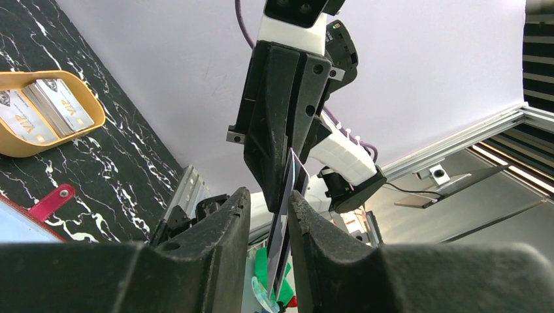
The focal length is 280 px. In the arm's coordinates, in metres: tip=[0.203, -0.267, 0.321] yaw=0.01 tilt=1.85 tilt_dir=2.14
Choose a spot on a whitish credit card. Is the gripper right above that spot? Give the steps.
Whitish credit card: at (21, 119)
Spot straight below the gripper: below the picture
Error right in the picture ~ -0.171 m
Error up in the picture ~ 0.245 m
Picture right, in the arm's axes = (cos(yaw), sin(yaw)) = (cos(0.01), sin(0.01)) = (1.000, 0.010)
Picture up, in the arm's axes = (-sin(yaw), cos(yaw)) = (-0.010, 1.000)
Move = error right * picture right + error up * picture up = -0.171 * (1.000, 0.010) + 0.245 * (-0.010, 1.000) = (-0.173, 0.243) m
Goal = tip + move = (0.203, -0.267) + (-0.173, 0.243) = (0.030, -0.024) m
Length of the move = sqrt((-0.173)**2 + 0.243**2) = 0.298 m
Lined up (within 0.02 m)? 0.298 >= 0.02, so no
